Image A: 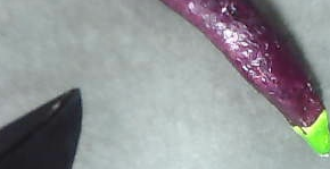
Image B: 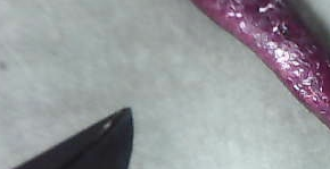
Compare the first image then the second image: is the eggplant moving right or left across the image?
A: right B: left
A
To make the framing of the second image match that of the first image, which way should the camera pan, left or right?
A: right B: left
A
